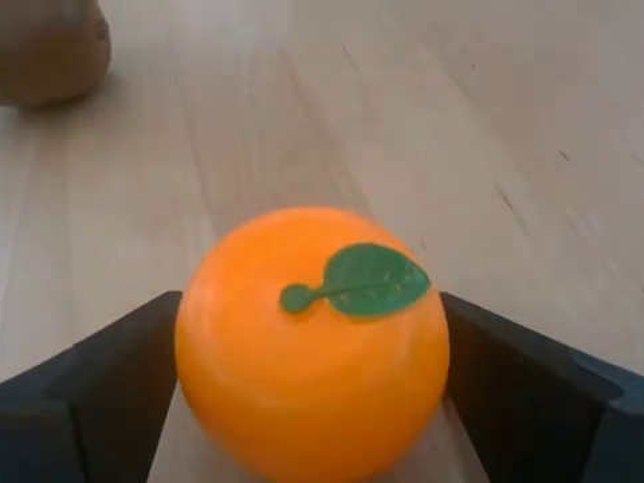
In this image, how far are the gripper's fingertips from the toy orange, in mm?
43 mm
